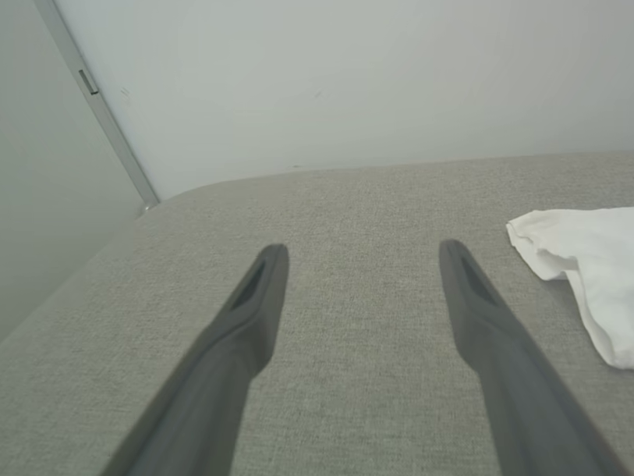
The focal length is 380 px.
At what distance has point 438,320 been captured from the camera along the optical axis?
0.206 m

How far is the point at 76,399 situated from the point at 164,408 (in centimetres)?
21.5

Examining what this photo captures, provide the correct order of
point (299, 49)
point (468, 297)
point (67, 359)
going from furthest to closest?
point (299, 49) → point (67, 359) → point (468, 297)

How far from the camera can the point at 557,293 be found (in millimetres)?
197

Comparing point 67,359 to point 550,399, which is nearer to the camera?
point 550,399

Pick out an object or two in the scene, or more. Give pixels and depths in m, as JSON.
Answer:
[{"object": "wall edge strip", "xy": [88, 81], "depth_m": 0.619}, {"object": "pale wall", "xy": [431, 58], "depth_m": 0.476}]

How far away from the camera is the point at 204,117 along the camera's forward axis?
62.5 cm

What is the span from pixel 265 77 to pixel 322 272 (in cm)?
39.5

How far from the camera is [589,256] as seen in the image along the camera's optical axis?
0.620 ft

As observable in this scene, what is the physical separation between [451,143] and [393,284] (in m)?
0.369

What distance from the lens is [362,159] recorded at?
1.935 ft

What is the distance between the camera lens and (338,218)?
320mm

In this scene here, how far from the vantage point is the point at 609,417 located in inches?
5.60

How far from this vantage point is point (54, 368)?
267 millimetres

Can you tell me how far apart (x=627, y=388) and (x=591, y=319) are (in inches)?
1.40

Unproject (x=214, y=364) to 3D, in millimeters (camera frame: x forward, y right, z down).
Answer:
(73, -18, 23)

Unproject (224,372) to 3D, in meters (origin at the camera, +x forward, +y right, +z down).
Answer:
(0.074, -0.017, 0.024)
